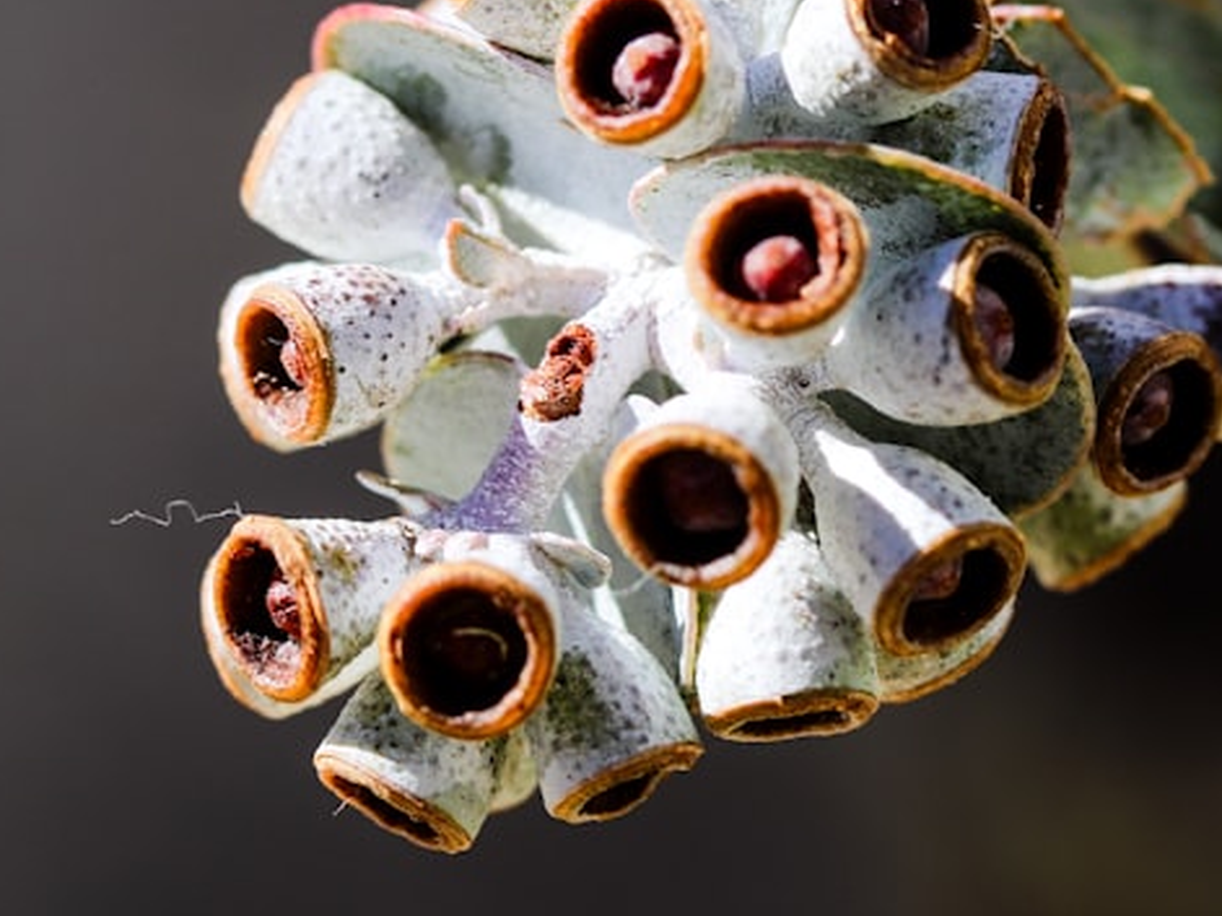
Tell me the distance between the brown rim of pod at column 777, row 255 and the cone-shaped pod at column 330, row 346. Answer: about 1.8 cm
Please report the distance between the lens and the cone-shaped pod at column 330, row 346. Answer: about 11.9 cm
What distance separates the cluster of seed pod at column 686, row 341 from the camera? Answer: about 12.1 cm
Report the depth value at the brown rim of pod at column 777, row 255. Answer: about 11.2 cm
the depth at pixel column 442, row 195? Answer: about 12.9 cm
